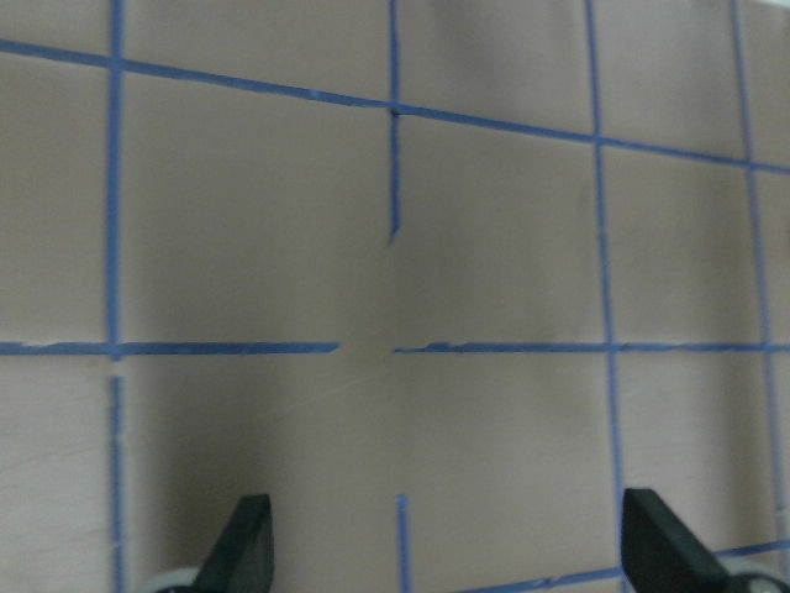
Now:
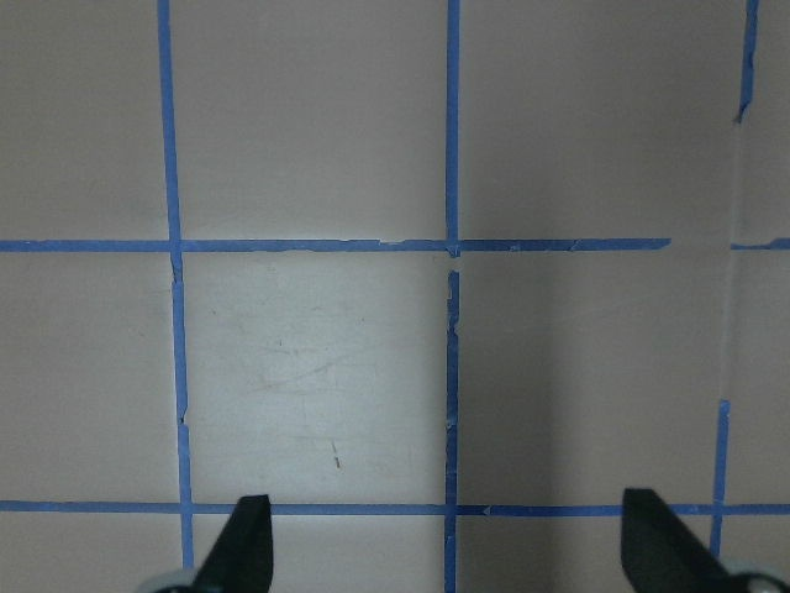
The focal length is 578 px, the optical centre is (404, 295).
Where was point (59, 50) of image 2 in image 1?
out of view
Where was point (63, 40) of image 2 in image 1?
out of view
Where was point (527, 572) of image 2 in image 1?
out of view
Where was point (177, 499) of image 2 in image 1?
out of view
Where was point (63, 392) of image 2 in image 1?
out of view
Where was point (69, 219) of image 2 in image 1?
out of view
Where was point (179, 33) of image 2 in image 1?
out of view
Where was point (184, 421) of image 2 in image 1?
out of view
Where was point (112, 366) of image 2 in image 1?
out of view
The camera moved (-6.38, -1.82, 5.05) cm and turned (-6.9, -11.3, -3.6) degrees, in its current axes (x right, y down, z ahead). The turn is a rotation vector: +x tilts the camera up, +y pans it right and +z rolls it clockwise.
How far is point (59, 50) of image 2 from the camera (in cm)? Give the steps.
Match in image 1: out of view, so can't triangulate
Estimated depth ≈ 47.0 cm
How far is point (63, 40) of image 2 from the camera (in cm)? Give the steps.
Match in image 1: out of view, so can't triangulate
Estimated depth ≈ 46.9 cm
